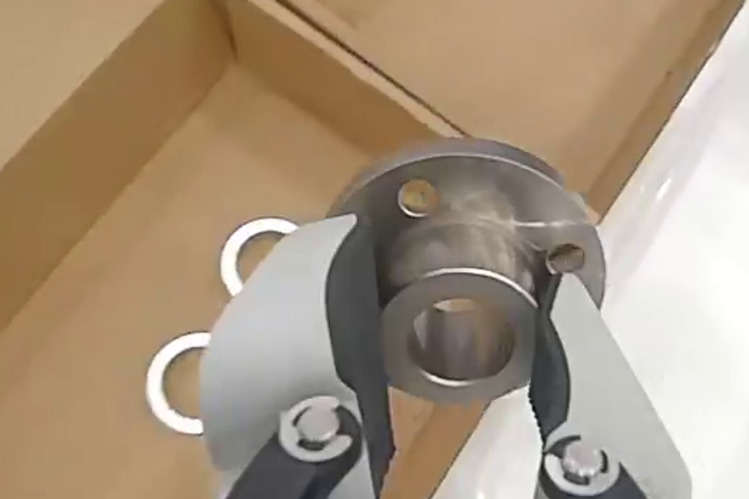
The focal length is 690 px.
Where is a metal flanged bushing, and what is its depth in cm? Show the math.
Pixel: (469, 222)
Edges: (439, 142), (519, 386)
Size in pixels = sqrt((519 - 439)^2 + (386 - 142)^2) = 257 px
Real size: about 4.8 cm
Distance = focal length * real size / size in pixels = 690 * 4.8 / 257 = 12.9 cm
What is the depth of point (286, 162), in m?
0.376
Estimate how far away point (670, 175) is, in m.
0.429
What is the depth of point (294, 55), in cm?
34.3
